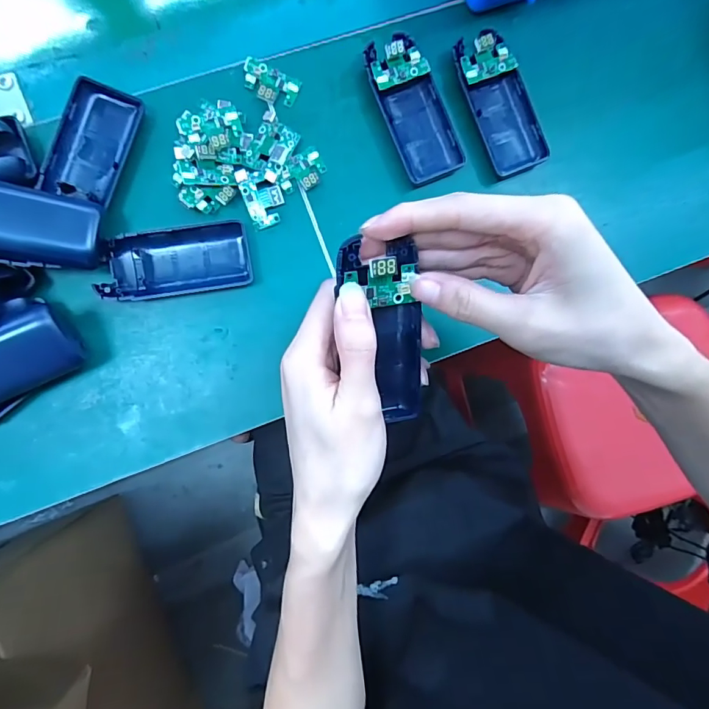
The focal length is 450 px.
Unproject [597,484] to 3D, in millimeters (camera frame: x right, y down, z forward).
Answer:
(339, 181, 629)

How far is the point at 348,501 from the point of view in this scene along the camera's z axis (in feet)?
0.73

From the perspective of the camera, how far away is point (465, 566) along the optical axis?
375 millimetres

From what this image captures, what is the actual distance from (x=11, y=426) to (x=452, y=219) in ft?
1.04

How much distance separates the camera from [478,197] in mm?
195

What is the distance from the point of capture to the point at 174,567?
1.04 meters

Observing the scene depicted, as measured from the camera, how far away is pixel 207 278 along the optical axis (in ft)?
1.05

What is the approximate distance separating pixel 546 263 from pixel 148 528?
1089 mm

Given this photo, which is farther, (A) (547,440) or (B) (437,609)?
(A) (547,440)

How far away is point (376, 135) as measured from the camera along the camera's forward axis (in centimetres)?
33.2

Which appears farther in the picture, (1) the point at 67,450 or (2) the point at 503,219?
(1) the point at 67,450

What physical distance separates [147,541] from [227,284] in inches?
36.87

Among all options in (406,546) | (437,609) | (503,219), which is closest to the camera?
(503,219)

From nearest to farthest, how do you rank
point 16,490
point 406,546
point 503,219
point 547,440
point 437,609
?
point 503,219, point 16,490, point 437,609, point 406,546, point 547,440

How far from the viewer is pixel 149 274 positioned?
31.2 centimetres

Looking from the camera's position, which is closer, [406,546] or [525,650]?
[525,650]

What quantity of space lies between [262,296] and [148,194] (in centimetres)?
10.8

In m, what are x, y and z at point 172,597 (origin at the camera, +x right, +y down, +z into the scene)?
(-0.413, 0.551, 1.020)

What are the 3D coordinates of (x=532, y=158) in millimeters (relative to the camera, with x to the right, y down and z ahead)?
(134, -147, 338)

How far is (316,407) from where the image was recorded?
215mm

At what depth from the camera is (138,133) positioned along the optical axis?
0.31 meters

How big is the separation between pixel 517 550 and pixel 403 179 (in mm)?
310

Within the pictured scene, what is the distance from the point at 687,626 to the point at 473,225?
0.25m
